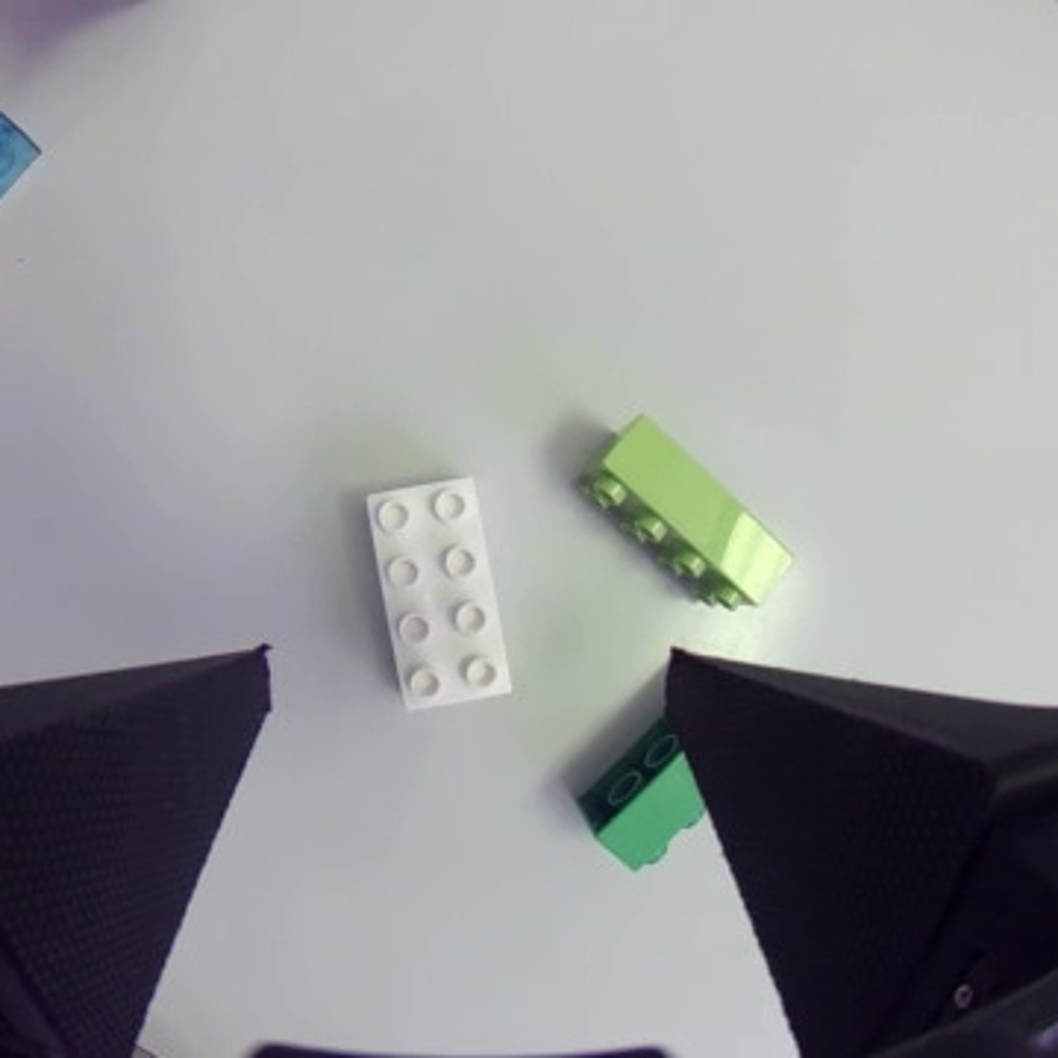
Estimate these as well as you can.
At what distance from the camera does the white brick located at (448, 592) appear? Use a full sentence. The white brick located at (448, 592) sits 18.7 cm from the camera.
How far is the dark green brick located at (639, 800) to the lime brick located at (689, 509)? Use a full sentence. The real-world distance between the dark green brick located at (639, 800) and the lime brick located at (689, 509) is approximately 8.4 cm.
How much does the white brick located at (448, 592) measure along its longest side? Use a full sentence. The longest side of the white brick located at (448, 592) is approximately 6.2 cm.
how wide would u say the white brick located at (448, 592) is
Use a full sentence. The true width of the white brick located at (448, 592) is 3.1 cm.
